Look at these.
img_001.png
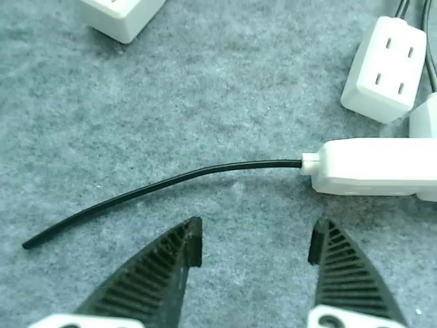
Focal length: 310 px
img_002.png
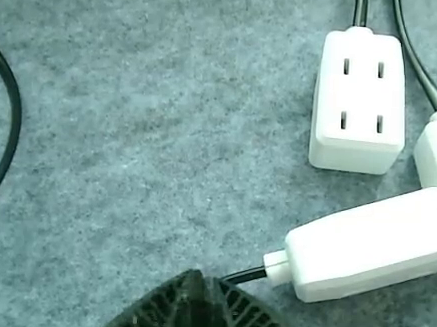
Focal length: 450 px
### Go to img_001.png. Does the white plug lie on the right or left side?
right

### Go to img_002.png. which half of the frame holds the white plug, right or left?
right

